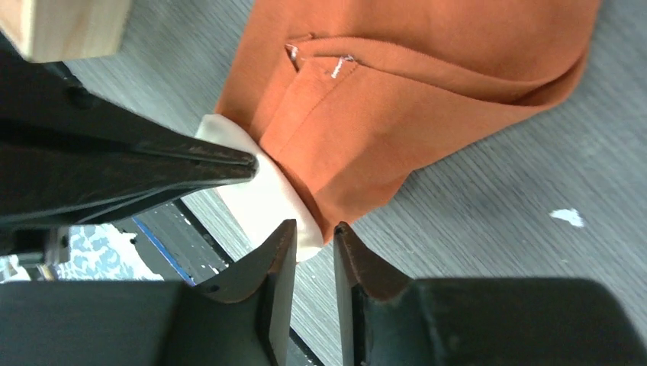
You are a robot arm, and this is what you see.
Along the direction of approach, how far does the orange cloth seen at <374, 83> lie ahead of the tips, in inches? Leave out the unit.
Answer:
1.2
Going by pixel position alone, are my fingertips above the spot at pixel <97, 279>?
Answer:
yes
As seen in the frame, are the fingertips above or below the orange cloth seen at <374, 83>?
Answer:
below
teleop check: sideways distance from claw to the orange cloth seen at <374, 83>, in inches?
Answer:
right 1.0
